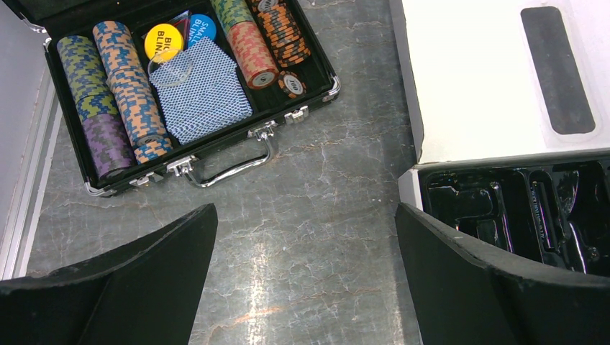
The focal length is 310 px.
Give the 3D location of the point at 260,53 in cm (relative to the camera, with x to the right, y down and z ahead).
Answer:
(-5.6, -13.5, 34.8)

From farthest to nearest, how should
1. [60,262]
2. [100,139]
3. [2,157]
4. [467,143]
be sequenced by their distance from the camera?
[2,157]
[60,262]
[100,139]
[467,143]

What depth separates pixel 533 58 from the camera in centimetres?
32.9

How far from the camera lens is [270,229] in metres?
0.354

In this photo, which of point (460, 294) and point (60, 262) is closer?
point (460, 294)

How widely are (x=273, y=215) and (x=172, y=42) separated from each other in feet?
0.794

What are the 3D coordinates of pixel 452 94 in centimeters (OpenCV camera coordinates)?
(14.4, -8.0, 31.3)

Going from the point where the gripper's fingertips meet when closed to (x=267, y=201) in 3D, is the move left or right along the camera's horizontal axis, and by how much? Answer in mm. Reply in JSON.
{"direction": "left", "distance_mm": 47}

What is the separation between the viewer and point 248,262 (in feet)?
1.138

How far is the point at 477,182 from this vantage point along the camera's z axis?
1.086 feet

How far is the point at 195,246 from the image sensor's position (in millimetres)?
120

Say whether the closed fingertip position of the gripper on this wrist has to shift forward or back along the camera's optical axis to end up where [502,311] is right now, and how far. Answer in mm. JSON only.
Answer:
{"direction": "back", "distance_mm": 81}

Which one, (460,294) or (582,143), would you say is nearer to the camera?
(460,294)

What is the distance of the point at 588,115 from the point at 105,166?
0.500 meters

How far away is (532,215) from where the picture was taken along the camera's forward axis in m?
0.306

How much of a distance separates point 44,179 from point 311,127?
12.88 inches

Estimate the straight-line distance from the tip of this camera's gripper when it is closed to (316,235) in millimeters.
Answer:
209

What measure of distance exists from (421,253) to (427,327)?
0.026 meters

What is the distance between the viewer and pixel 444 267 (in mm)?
98

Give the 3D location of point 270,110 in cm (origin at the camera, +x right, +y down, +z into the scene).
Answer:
(-4.4, -7.0, 34.2)

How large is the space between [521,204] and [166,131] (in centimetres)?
38.8

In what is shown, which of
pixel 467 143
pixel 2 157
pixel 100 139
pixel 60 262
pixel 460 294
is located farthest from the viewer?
pixel 2 157

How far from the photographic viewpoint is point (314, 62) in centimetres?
37.0

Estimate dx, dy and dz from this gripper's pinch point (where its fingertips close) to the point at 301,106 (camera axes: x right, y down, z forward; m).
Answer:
(-0.008, -0.092, 0.195)

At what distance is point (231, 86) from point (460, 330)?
1.103ft

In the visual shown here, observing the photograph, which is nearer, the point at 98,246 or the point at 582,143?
the point at 582,143

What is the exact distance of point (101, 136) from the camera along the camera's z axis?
32.8cm
